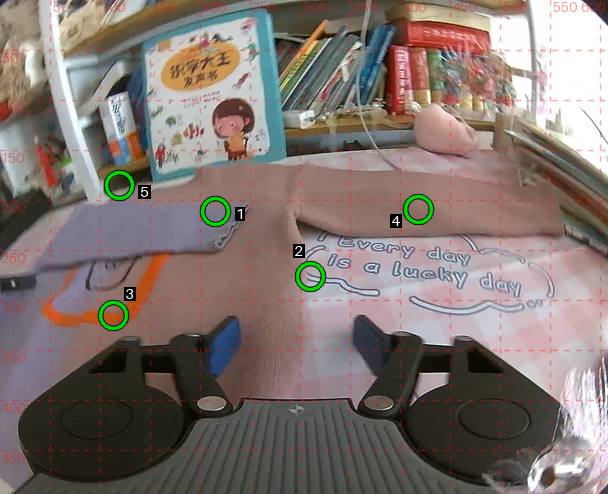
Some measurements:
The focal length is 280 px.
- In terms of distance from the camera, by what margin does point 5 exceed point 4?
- 255 mm
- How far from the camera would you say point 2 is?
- 211 mm
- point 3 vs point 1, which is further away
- point 1
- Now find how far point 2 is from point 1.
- 136 mm
